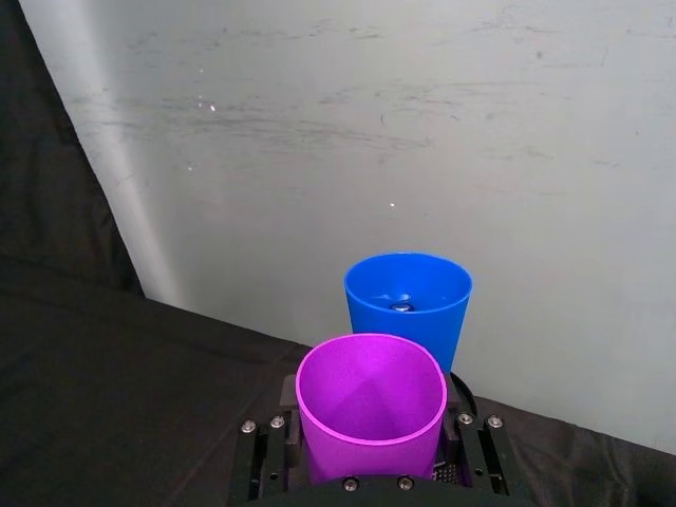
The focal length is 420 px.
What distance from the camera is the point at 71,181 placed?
2.508ft

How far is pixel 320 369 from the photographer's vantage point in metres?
0.149

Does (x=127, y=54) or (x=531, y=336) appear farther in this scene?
(x=127, y=54)

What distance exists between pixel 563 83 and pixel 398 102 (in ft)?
0.653

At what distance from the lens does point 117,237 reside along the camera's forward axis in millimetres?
843

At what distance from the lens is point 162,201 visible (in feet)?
2.858

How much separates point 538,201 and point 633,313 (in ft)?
0.674

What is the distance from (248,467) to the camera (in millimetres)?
120

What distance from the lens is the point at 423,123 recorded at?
56.4cm

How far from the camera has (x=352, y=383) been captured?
15.4cm

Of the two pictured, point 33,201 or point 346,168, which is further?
point 33,201

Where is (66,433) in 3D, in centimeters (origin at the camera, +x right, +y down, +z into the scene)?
(-23.3, 15.5, 35.5)

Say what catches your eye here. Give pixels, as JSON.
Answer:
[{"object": "blue cup", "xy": [409, 305]}, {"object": "purple cup", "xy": [370, 407]}]

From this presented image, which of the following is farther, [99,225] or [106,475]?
[99,225]

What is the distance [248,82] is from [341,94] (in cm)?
16.0

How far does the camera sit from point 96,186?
31.35 inches

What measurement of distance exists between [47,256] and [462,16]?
79.3cm

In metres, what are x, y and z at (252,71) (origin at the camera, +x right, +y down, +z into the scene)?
(-0.129, -0.281, 0.637)
